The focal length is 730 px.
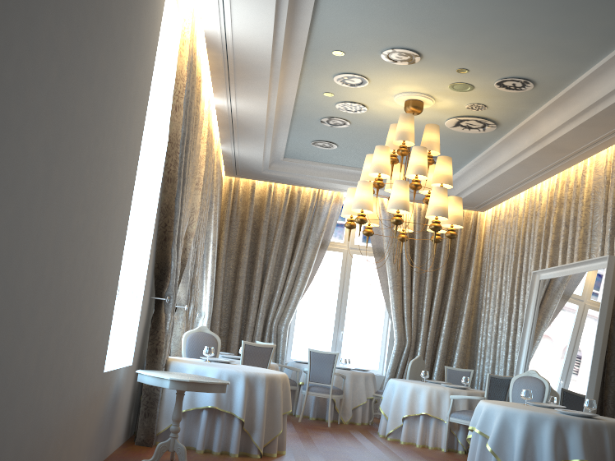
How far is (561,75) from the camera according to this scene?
7798mm

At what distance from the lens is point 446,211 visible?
8.26 meters

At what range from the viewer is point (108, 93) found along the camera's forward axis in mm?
4442

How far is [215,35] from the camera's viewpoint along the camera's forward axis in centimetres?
721

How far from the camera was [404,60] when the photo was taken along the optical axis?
25.8 ft

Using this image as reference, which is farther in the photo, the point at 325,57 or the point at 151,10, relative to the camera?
the point at 325,57

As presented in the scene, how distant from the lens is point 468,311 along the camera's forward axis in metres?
13.6

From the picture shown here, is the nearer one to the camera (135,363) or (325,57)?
(135,363)

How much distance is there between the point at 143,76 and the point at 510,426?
4.81 m

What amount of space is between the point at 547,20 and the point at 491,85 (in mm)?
1699

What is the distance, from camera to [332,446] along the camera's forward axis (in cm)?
879

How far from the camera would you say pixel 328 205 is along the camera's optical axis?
1378 centimetres

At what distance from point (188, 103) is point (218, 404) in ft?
9.84

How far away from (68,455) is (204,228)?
19.0ft

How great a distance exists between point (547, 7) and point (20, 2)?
16.1 feet

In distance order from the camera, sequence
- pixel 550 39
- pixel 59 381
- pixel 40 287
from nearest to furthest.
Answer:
pixel 40 287
pixel 59 381
pixel 550 39

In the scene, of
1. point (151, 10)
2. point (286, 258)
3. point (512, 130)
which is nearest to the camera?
point (151, 10)

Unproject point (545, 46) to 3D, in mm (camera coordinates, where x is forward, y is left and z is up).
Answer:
(7156, -2305, 1785)

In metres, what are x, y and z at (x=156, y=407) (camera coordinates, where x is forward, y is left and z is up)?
(7.12, 1.48, -1.75)

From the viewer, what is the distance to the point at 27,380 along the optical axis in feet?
11.7

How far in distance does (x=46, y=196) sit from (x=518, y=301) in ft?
31.6

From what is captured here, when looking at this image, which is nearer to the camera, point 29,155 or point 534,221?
point 29,155

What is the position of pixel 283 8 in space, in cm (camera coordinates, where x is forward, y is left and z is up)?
(657, 22, 200)
